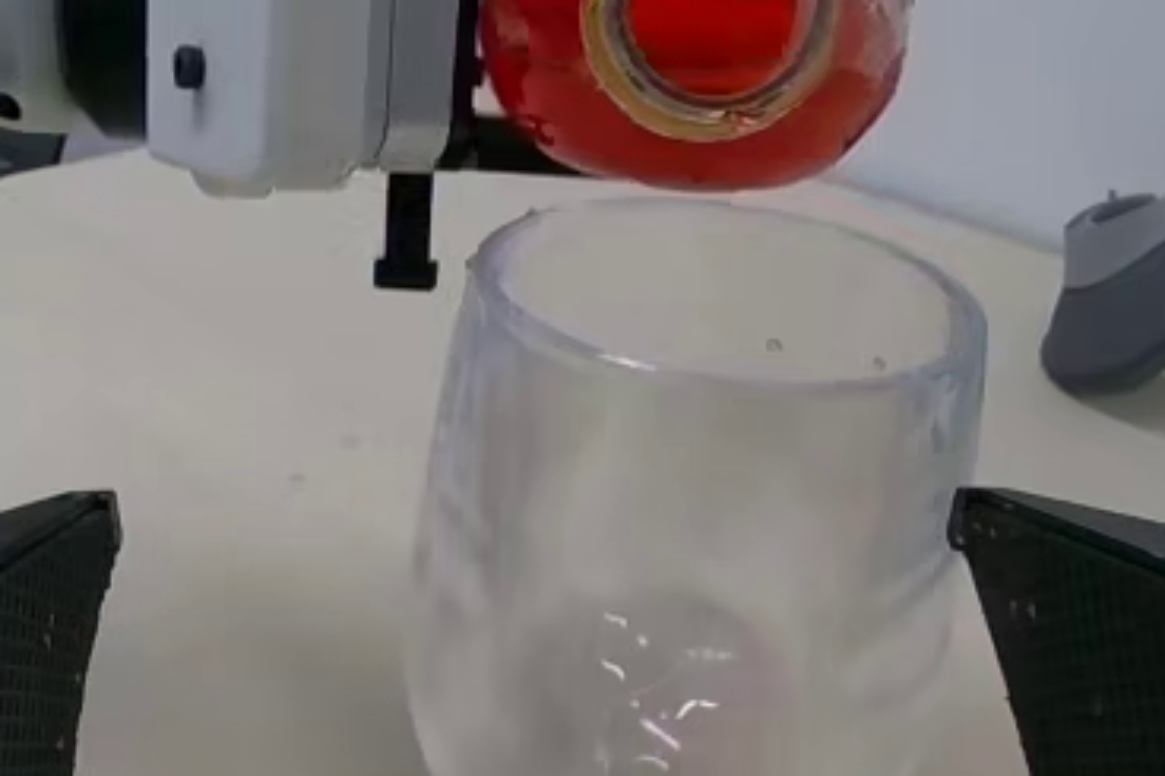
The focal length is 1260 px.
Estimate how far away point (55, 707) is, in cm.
8.7
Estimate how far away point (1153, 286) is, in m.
0.469
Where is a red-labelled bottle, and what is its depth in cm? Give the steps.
Location: (691, 30)
Endpoints: (482, 23), (906, 23)
Size in pixels = 906 - 482 = 424 px
Actual size ≈ 5.7 cm
Distance = focal length · actual size / size in pixels = 1260 · 5.7 / 424 = 16.9 cm
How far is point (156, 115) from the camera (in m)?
0.191
